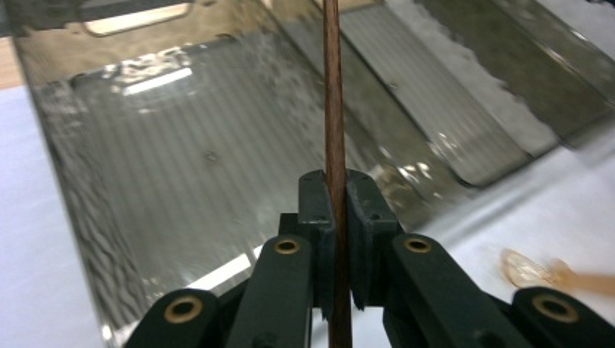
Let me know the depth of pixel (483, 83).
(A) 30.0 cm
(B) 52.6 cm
(A)
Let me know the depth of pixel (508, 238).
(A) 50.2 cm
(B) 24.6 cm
(B)
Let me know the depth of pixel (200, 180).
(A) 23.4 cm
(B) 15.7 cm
(A)
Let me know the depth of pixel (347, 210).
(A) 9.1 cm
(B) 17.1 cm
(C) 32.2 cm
(A)
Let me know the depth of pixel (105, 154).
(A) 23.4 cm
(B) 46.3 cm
(A)
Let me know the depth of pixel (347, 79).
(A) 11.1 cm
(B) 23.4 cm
(B)
